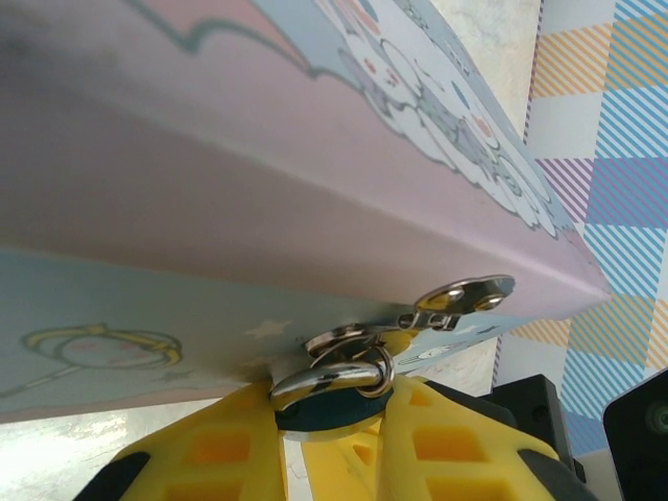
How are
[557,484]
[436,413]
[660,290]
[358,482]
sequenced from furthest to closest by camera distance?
1. [660,290]
2. [358,482]
3. [436,413]
4. [557,484]

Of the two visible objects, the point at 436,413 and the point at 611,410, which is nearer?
the point at 436,413

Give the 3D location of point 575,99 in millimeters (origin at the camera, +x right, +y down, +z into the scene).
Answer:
(344, -212, 564)

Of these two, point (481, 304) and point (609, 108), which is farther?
point (609, 108)

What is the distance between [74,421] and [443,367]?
35.4cm

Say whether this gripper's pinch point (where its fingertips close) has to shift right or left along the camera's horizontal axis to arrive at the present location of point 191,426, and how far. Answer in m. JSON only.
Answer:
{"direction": "left", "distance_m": 0.024}

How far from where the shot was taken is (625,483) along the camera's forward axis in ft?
0.390

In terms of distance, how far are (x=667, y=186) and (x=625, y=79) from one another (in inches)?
5.86

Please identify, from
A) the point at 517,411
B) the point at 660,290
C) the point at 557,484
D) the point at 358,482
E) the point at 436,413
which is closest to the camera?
the point at 557,484

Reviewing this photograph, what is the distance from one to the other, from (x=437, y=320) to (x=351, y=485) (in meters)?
0.068

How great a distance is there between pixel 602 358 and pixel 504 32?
0.436 meters

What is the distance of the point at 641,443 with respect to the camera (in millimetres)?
118

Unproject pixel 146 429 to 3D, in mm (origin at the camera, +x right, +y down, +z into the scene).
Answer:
(-81, 79, 181)

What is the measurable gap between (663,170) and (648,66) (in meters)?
0.134

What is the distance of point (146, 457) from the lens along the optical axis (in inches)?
2.40

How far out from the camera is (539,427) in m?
0.152

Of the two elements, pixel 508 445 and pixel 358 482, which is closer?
pixel 508 445

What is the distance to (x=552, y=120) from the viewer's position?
1.913 ft

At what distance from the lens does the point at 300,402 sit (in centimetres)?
7.4

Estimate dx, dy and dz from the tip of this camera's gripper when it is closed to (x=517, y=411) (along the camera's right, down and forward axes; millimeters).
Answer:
(74, 28, 68)

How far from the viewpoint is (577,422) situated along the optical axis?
1.863 ft

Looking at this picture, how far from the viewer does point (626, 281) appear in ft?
1.738

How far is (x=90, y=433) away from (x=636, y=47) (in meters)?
0.694

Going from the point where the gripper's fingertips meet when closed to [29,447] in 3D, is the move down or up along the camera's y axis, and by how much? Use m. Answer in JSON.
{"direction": "down", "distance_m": 0.036}

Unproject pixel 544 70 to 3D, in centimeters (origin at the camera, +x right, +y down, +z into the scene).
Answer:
(31.4, -26.3, 58.8)

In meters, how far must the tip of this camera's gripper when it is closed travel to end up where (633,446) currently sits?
0.096

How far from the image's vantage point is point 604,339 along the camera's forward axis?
21.48 inches
